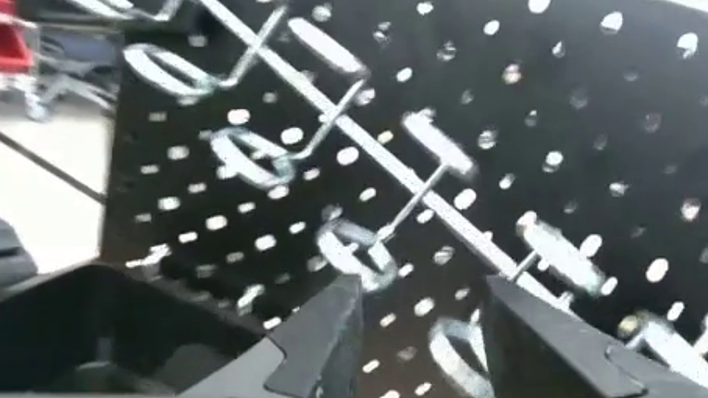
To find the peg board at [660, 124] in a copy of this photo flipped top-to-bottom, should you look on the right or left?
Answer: right
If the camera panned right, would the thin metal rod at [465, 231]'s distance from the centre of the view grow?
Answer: no
